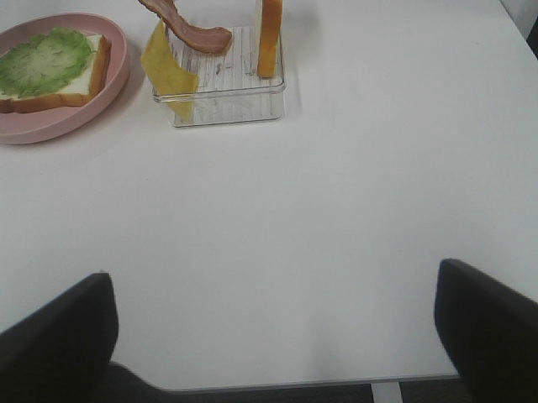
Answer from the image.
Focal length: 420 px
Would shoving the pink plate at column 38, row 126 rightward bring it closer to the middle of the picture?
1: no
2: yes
2
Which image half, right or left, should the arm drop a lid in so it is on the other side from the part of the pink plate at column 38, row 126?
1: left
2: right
2
